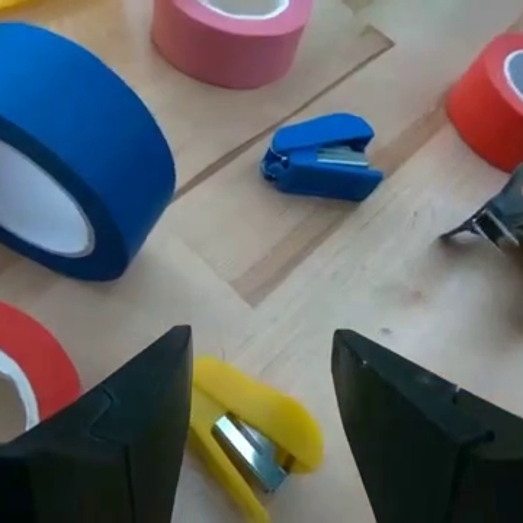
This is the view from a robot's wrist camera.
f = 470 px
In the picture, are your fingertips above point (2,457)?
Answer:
yes
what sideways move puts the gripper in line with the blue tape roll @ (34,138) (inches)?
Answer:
1.8 in left
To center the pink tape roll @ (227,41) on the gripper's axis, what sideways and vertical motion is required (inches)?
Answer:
0.3 in left; 2.9 in up
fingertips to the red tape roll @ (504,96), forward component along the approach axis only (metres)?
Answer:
0.096 m
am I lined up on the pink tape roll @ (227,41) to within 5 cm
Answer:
no
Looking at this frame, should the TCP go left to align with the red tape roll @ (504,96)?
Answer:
no
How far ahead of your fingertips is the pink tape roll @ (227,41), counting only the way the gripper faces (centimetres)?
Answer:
8.8 cm
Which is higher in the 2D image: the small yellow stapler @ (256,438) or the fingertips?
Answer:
the fingertips
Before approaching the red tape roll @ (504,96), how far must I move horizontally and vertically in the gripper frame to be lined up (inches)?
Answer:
3.9 in right; 2.2 in up
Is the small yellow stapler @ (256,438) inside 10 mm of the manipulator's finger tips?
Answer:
no
